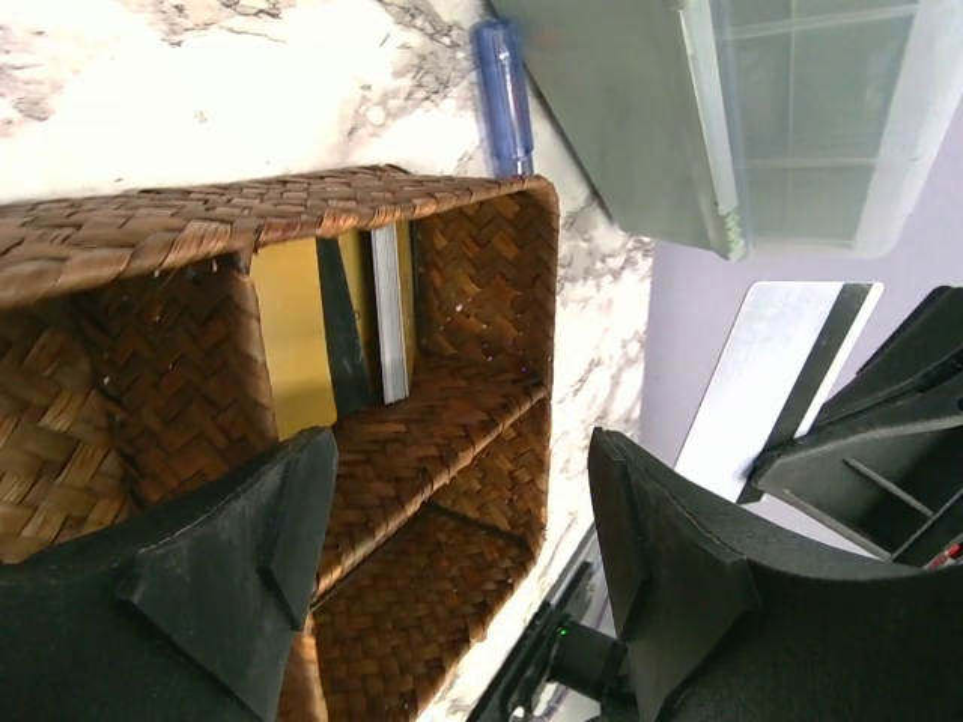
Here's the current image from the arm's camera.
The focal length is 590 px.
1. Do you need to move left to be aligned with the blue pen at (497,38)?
Nope
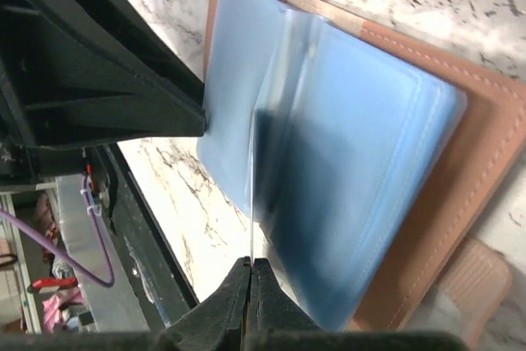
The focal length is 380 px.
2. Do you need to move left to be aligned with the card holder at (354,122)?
Nope
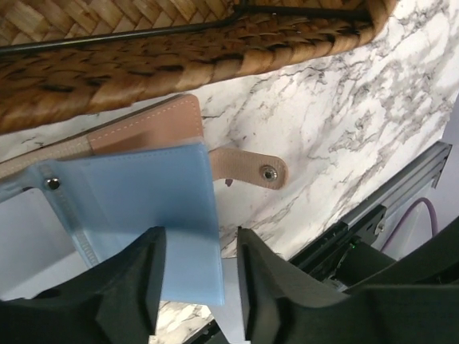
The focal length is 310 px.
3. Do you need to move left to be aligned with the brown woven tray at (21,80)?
Yep
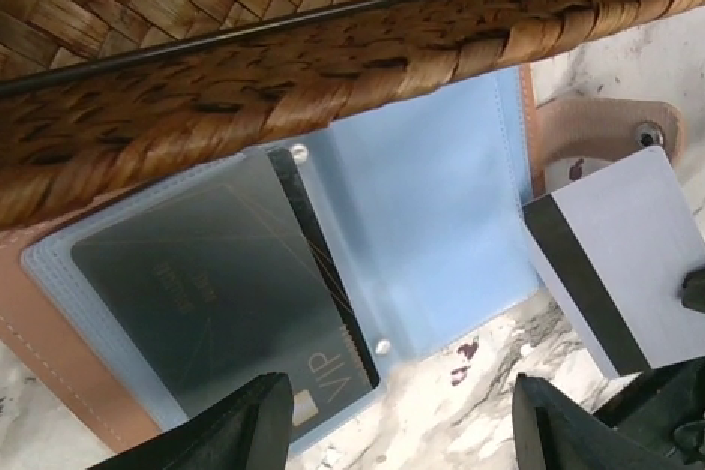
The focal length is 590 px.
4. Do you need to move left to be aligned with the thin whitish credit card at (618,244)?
Nope
